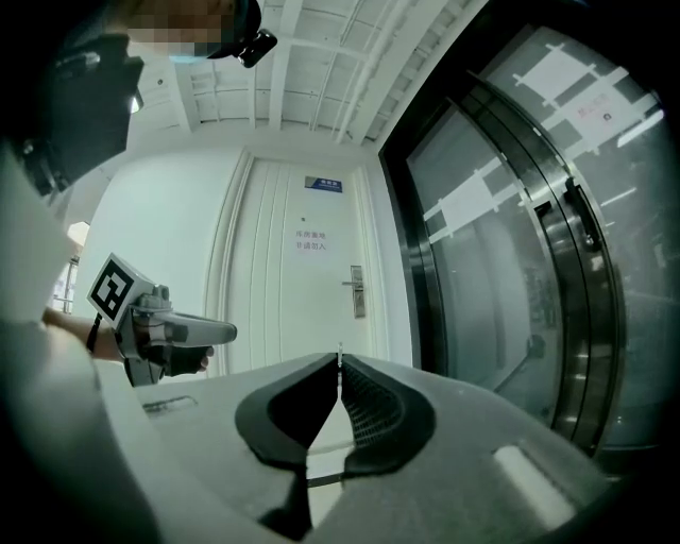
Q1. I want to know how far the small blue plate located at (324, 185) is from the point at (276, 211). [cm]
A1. 42.2 cm

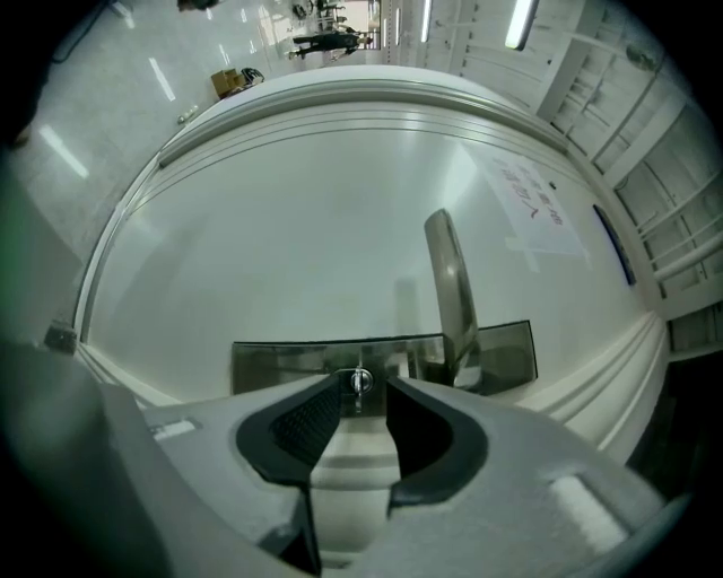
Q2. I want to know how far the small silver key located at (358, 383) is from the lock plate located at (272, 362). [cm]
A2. 8.2 cm

